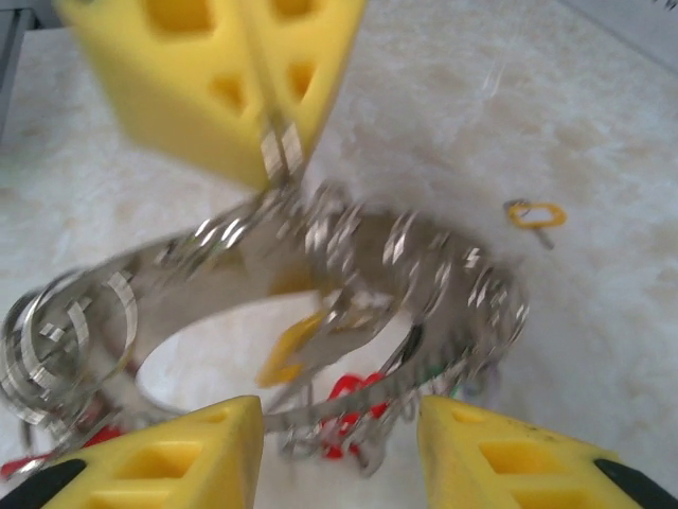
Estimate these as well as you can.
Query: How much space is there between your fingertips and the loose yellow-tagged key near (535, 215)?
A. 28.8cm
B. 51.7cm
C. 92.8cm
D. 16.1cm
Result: A.
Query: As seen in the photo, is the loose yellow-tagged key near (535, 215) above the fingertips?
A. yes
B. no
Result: A.
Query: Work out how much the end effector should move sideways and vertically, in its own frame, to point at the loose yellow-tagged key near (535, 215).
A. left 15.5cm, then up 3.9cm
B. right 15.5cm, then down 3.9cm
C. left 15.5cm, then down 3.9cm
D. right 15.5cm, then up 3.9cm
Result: B.
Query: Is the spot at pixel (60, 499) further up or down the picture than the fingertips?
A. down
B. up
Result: A.
